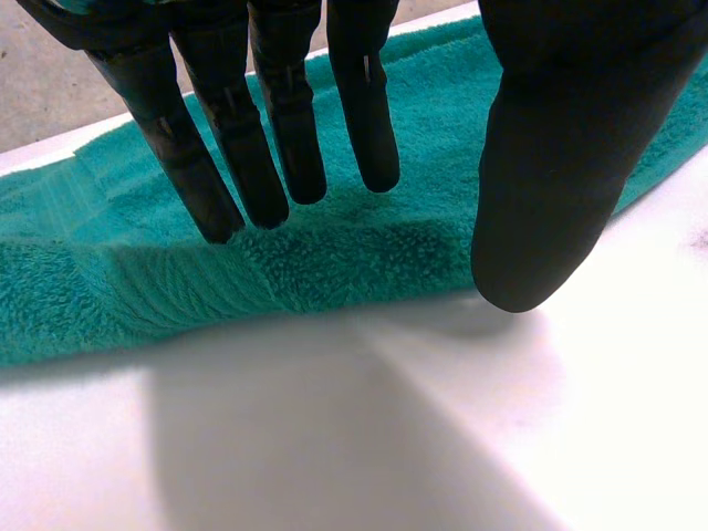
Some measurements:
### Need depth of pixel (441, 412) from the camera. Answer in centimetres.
17.8 cm.

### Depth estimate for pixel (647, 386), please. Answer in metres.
0.168 m.

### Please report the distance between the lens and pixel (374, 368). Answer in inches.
7.7 in.

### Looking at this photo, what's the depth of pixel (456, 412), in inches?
6.9 in.

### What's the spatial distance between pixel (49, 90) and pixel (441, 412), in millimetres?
633 mm.

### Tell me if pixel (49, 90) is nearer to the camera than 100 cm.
Yes.

